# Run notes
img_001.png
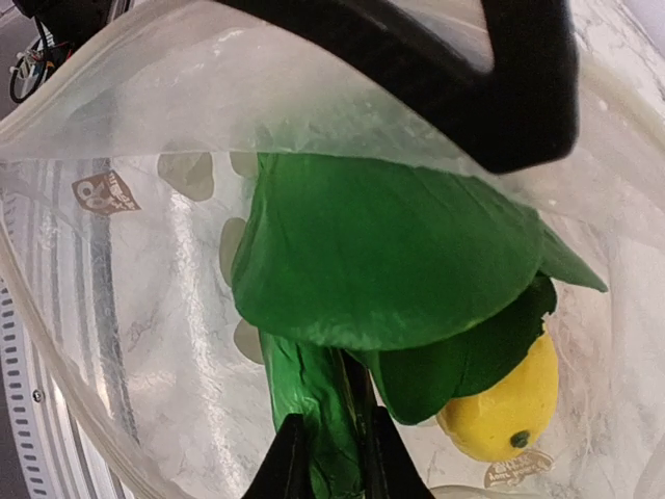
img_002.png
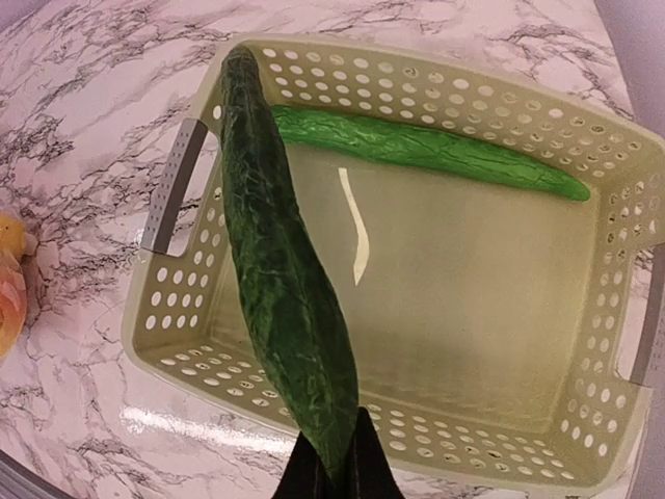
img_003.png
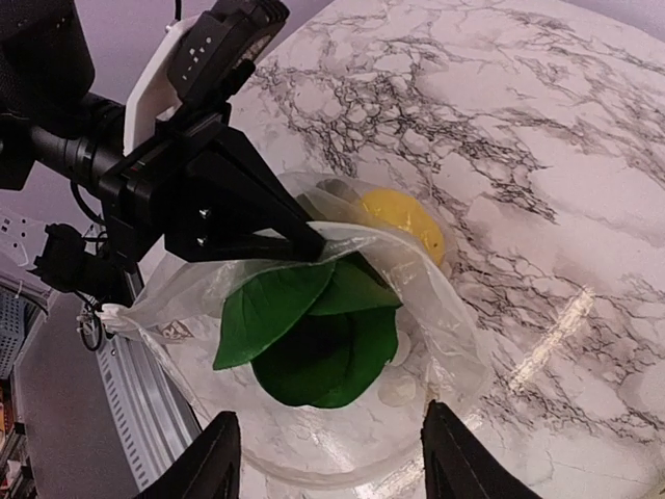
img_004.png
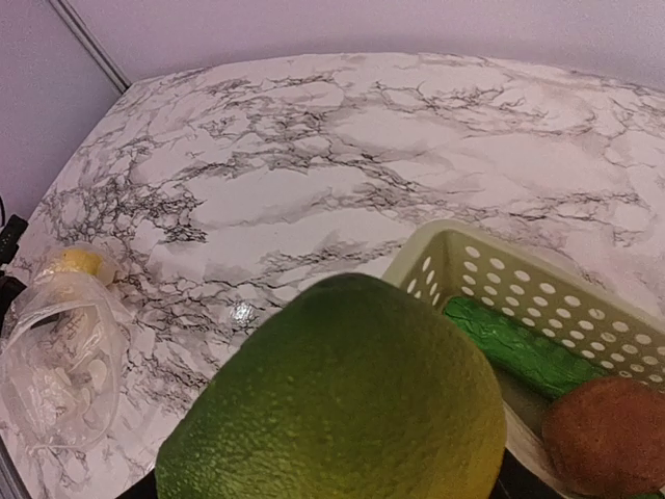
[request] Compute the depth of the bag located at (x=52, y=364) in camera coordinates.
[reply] 33.7 cm
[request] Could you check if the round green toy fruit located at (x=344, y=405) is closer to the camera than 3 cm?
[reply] No
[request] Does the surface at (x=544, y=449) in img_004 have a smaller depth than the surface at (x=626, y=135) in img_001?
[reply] Yes
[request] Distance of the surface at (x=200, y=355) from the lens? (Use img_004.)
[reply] 28.1 cm
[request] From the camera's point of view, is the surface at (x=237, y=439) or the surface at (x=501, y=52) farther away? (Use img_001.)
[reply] The surface at (x=237, y=439)
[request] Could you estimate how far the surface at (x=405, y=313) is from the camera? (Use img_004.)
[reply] 7.0 cm
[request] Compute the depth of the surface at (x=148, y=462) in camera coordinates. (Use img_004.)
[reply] 24.2 cm
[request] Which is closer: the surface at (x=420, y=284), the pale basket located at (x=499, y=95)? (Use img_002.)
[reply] The pale basket located at (x=499, y=95)
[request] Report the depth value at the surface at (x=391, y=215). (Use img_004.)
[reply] 29.0 cm
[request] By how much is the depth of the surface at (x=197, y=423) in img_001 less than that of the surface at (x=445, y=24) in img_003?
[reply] 20.1 cm
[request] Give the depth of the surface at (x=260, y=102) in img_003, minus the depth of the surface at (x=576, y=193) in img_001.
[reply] 27.3 cm
